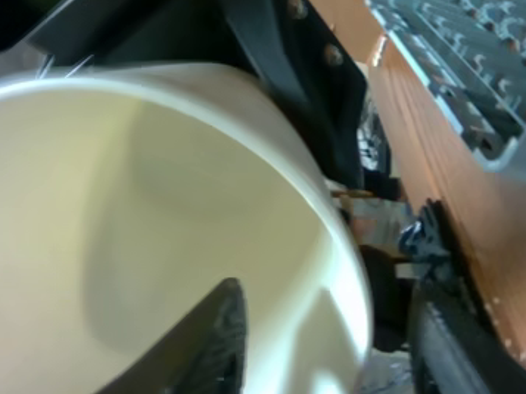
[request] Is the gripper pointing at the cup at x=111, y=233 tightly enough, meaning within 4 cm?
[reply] nope
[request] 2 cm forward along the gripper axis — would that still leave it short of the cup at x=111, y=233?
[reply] yep
